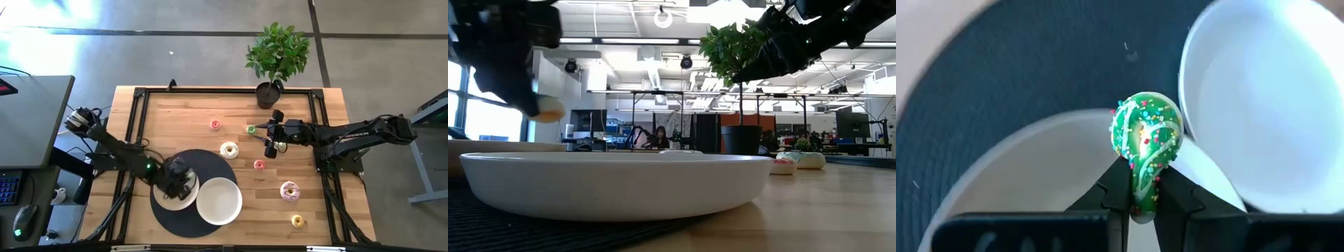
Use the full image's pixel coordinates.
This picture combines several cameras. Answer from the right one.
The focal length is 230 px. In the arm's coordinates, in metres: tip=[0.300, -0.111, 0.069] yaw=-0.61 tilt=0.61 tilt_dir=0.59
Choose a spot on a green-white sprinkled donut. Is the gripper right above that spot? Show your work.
Green-white sprinkled donut: at (1146, 136)
Spot straight below the gripper: (1142, 167)
Offset right in the image ≈ -0.008 m
Offset up in the image ≈ 0.010 m
Image right, in the arm's axes = (cos(yaw), sin(yaw)) = (cos(-0.61), sin(-0.61)) = (0.820, -0.573)
Image up, in the arm's axes = (-sin(yaw), cos(yaw)) = (0.573, 0.820)
Move = offset right × image right + offset up × image up = -0.008 × (0.820, -0.573) + 0.010 × (0.573, 0.820) = (-0.001, 0.013) m
Target = tip + move = (0.300, -0.111) + (-0.001, 0.013) = (0.299, -0.098) m
Length of the move = √((-0.001)² + 0.013²) = 0.013 m
Lined up (within 0.02 m)? 0.013 < 0.02, so yes
